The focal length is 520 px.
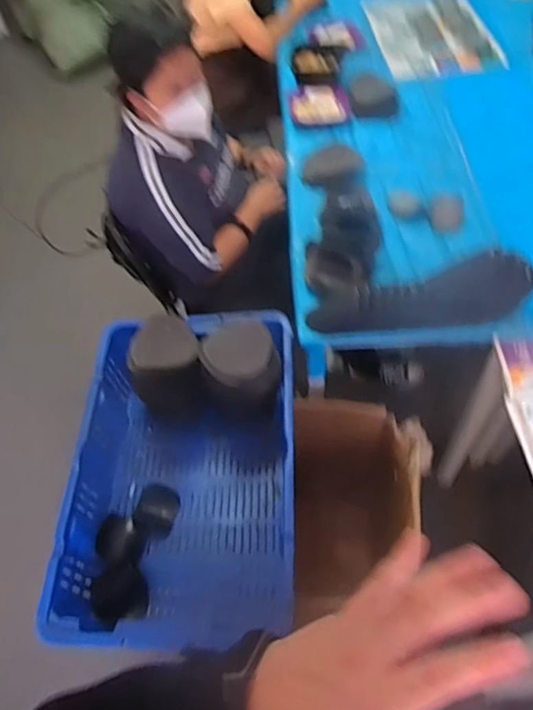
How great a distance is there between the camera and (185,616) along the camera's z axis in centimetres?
101.7

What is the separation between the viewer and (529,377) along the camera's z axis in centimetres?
108.4

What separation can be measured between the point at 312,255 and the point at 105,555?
32.08 inches

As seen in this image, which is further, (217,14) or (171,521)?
(217,14)

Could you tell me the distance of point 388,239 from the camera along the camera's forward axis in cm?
135.3

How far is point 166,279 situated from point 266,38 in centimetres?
119.4

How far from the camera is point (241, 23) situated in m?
2.04

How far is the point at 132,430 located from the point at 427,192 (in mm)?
1000

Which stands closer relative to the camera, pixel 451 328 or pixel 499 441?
pixel 451 328

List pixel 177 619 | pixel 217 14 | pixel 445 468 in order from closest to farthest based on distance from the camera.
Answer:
pixel 177 619, pixel 445 468, pixel 217 14

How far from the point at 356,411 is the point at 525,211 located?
70.9 cm

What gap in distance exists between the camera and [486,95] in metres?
1.71

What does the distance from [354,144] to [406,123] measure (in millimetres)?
178

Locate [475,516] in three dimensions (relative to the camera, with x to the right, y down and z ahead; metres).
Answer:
(0.660, 0.510, 1.653)

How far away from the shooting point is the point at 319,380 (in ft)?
4.39

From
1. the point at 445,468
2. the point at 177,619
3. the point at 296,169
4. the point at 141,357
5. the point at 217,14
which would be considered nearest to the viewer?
the point at 177,619

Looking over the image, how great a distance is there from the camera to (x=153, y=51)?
1.17 m

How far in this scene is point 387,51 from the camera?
1907 mm

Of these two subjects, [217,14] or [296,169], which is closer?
[296,169]

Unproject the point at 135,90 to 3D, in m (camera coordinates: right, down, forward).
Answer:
(-0.310, -0.627, 1.241)

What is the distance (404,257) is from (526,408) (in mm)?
498

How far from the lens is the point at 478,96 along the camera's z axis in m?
1.70

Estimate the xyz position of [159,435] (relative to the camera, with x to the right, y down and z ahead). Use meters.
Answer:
(-0.263, 0.198, 1.289)
